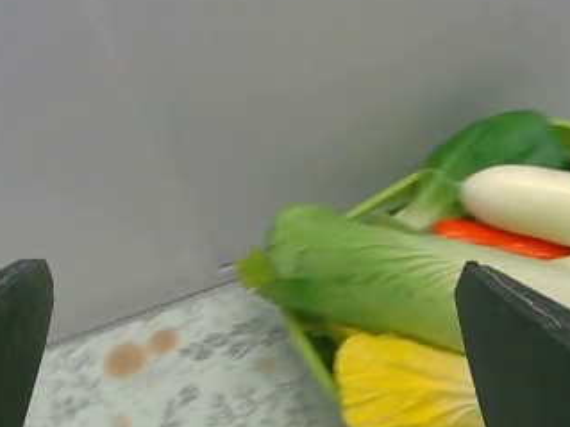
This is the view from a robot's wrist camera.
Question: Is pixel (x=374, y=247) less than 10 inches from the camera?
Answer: no

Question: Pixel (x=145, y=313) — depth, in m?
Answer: Looks like 0.708 meters.

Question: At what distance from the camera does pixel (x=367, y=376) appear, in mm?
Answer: Around 480 millimeters.

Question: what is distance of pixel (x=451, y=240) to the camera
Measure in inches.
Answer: I'd say 20.7 inches.

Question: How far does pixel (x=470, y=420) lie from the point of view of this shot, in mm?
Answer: I'd estimate 504 millimeters.

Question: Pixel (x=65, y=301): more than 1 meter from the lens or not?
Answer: no

